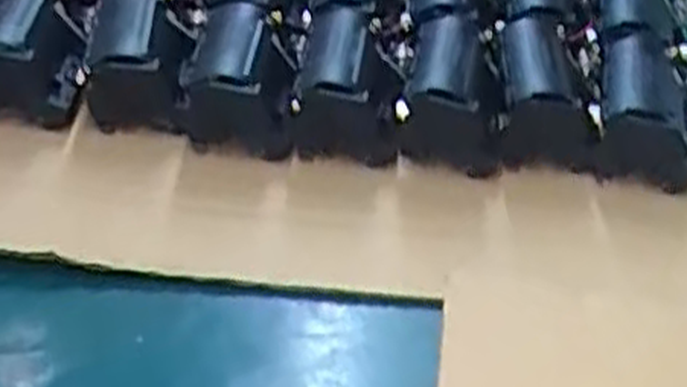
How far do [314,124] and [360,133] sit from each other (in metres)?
0.02

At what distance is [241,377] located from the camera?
0.37m

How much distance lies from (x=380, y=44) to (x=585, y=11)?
0.12 m

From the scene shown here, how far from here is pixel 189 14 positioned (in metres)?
0.46

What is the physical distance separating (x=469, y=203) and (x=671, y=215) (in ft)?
0.29

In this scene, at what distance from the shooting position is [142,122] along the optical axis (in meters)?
0.45

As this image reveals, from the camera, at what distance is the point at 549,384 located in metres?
0.30

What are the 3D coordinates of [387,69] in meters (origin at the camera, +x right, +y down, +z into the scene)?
(0.020, -0.055, 0.444)

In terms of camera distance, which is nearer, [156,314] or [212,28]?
[156,314]

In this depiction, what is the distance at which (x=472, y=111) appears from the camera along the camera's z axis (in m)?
0.43

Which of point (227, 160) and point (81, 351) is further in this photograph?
point (227, 160)

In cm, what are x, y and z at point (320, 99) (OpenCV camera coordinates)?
(-1.0, -4.0, 42.6)

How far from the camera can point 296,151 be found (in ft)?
1.42

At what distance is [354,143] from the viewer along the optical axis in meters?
0.43

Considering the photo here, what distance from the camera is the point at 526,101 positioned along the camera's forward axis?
0.43m

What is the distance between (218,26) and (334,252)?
110mm

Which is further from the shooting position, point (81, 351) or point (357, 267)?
point (357, 267)

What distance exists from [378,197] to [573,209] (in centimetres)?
8.5

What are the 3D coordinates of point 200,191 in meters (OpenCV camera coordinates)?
(-0.060, -0.001, 0.423)

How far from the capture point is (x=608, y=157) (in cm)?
44.0

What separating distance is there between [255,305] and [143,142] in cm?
9.9
